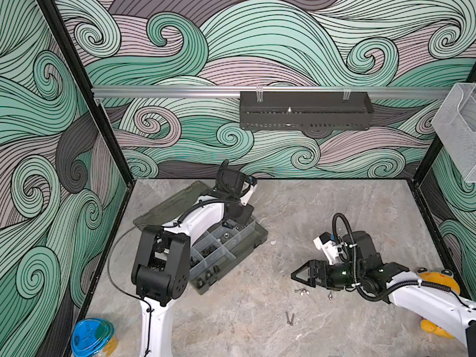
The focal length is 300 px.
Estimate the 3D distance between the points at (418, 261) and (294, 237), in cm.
41.0
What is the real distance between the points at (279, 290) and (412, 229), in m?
0.544
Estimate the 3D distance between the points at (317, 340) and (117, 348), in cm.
54.6
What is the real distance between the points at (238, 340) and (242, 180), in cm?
44.3
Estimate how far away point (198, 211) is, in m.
0.660
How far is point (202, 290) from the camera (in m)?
0.911
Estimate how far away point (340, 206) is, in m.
1.153
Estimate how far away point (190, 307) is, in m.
0.899
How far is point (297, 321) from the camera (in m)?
0.873
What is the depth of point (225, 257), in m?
1.005
